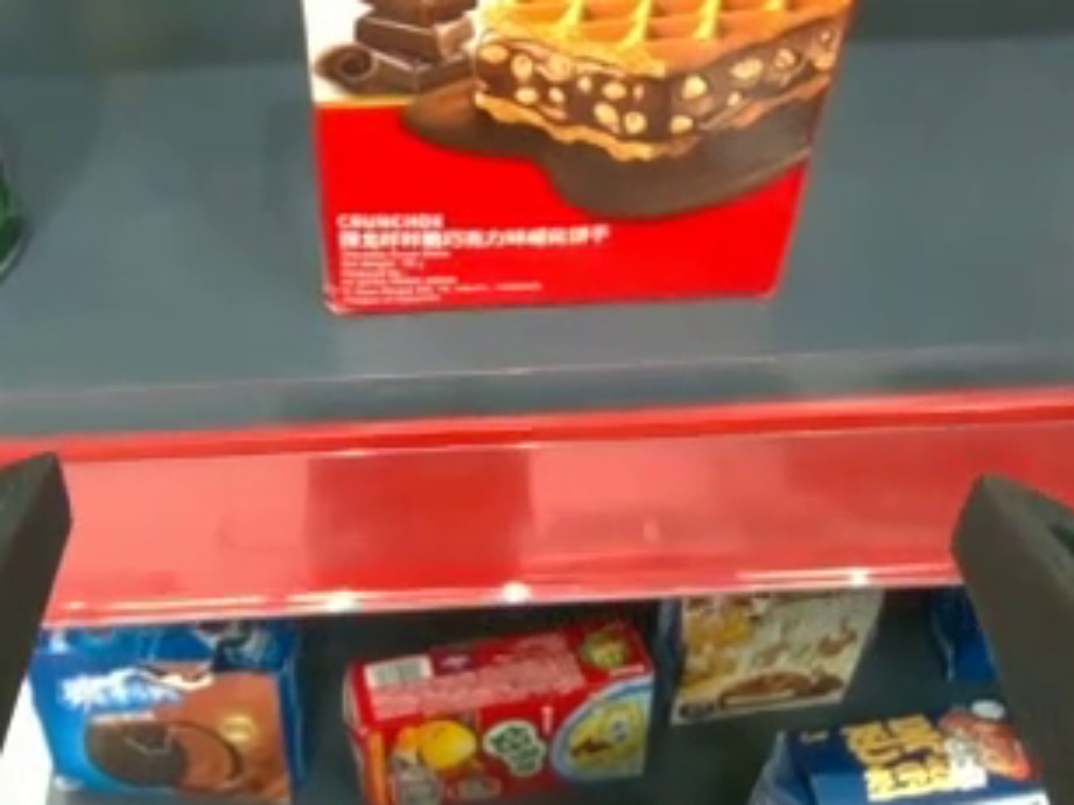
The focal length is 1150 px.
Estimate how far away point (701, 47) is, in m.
0.20
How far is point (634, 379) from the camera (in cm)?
22.5
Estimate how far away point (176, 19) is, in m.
0.33
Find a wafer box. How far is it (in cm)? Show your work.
Location: (571, 71)
Opposite edges: (316, 119), (820, 119)
Apparent size = 820 - 316 = 504 px
Actual size ≈ 9.2 cm
Distance from the camera = focal length * actual size / apparent size = 1150 * 9.2 / 504 = 21.0 cm
